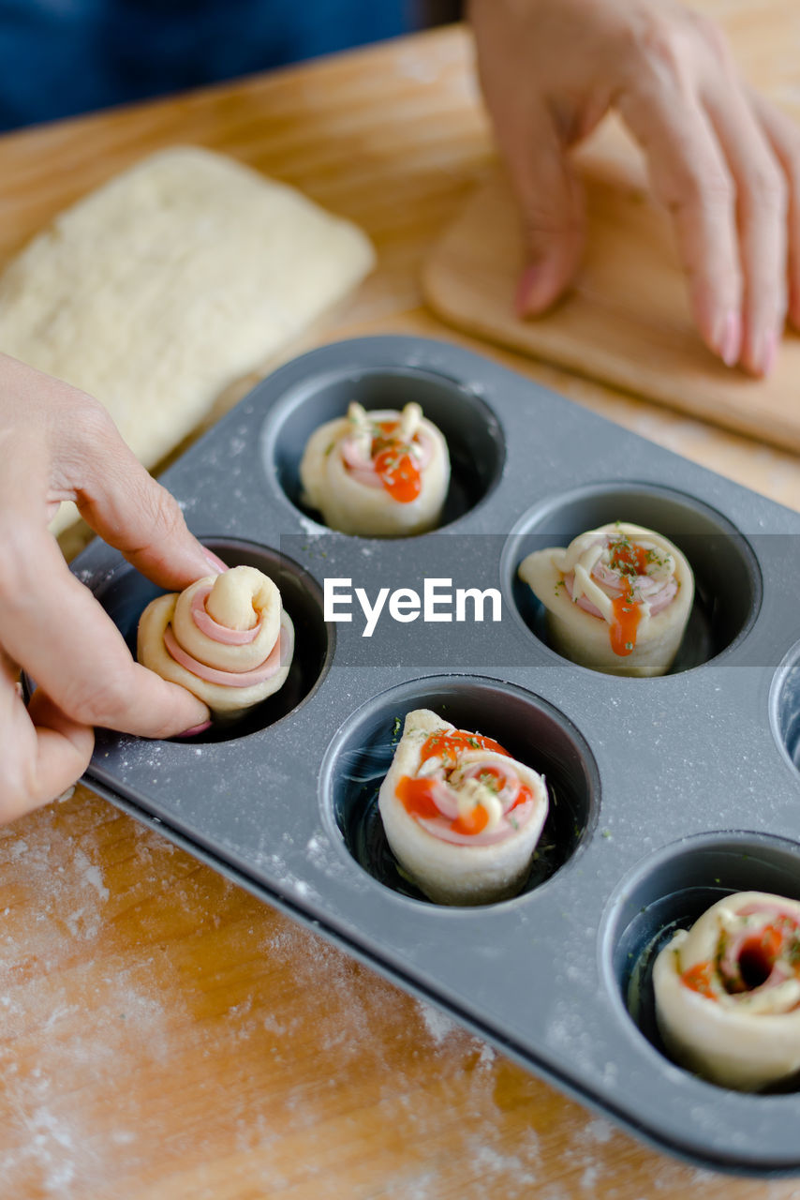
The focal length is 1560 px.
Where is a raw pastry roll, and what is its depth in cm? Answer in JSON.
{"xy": [460, 811], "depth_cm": 40.8}
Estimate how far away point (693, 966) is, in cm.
39.4
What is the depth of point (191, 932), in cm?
42.9
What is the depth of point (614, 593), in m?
0.46
